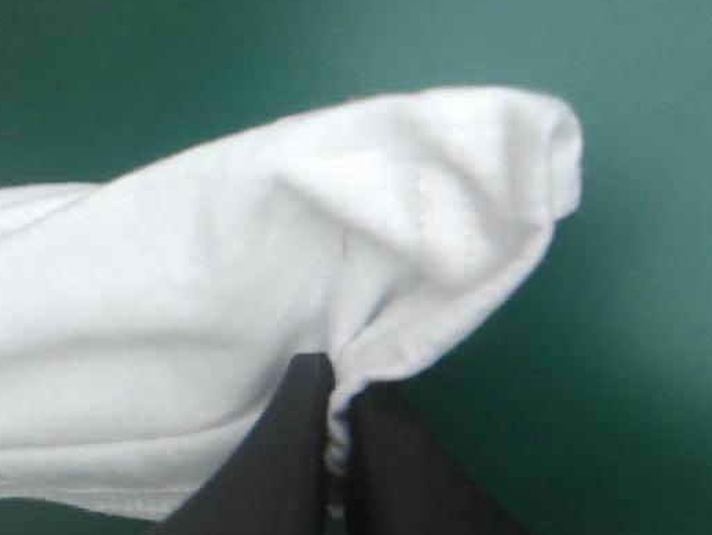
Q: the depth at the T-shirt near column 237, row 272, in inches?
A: 4.8 in
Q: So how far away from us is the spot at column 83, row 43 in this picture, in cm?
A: 13.6 cm
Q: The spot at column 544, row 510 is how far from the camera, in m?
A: 0.124 m
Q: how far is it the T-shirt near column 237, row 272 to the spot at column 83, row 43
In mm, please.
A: 60 mm
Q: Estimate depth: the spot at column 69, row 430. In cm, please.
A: 13.1 cm
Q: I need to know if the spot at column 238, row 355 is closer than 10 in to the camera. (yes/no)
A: yes
